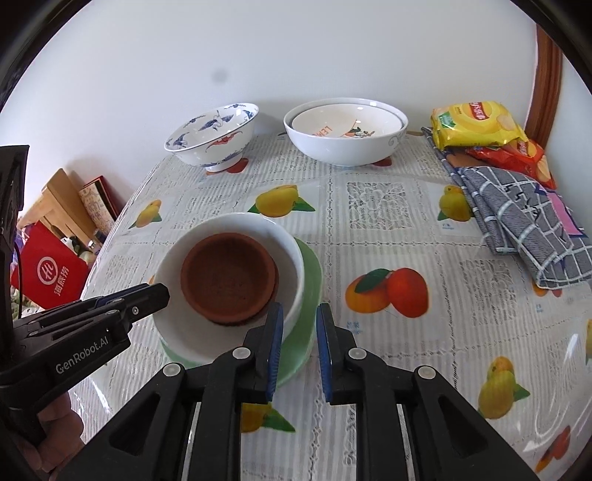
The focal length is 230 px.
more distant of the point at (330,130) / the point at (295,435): The point at (330,130).
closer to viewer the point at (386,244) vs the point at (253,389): The point at (253,389).
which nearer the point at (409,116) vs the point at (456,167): The point at (456,167).
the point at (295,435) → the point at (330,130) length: 45.2 centimeters.
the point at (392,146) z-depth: 27.2 centimeters.
